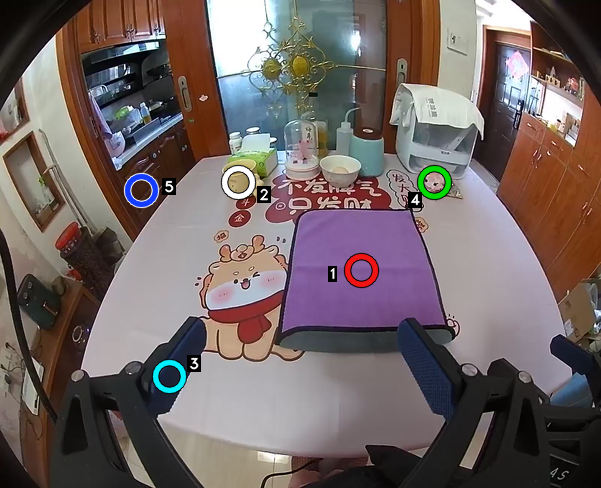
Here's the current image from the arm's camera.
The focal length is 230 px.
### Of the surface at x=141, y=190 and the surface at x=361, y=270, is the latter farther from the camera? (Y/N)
N

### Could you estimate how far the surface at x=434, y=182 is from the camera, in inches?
21.2 in

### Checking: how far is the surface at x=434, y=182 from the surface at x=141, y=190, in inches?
66.1 in

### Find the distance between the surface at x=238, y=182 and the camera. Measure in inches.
22.0 in

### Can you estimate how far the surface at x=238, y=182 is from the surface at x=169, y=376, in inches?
21.6 in

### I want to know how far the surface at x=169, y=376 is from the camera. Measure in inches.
2.8 in

